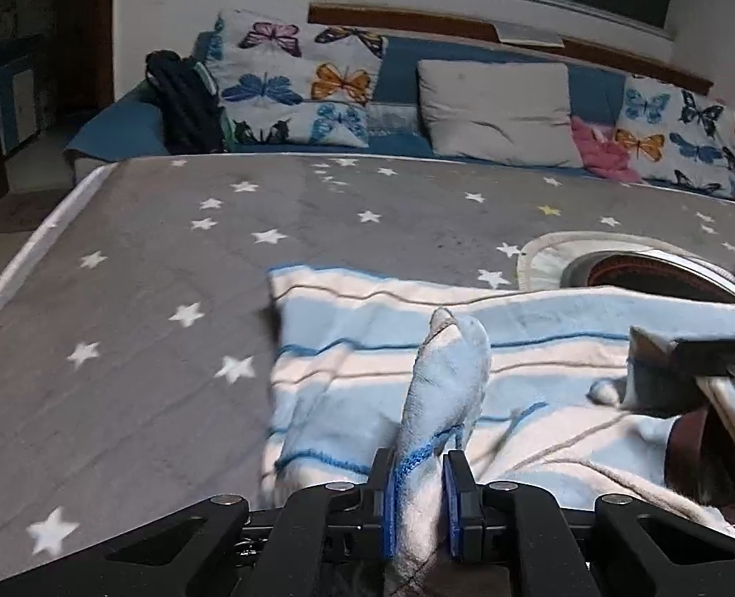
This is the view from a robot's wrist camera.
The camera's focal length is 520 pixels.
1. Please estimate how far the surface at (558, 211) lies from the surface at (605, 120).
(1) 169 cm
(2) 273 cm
1
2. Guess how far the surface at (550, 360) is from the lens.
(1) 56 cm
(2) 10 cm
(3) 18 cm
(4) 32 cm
4
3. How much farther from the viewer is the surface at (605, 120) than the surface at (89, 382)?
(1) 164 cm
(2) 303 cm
1
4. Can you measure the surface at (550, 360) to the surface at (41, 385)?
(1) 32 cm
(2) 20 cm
1
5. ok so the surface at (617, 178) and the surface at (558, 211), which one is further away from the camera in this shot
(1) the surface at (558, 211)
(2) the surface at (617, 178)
2
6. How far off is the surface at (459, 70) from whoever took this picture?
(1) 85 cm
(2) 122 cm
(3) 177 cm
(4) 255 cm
3
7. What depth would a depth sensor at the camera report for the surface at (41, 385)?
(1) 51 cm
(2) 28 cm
2
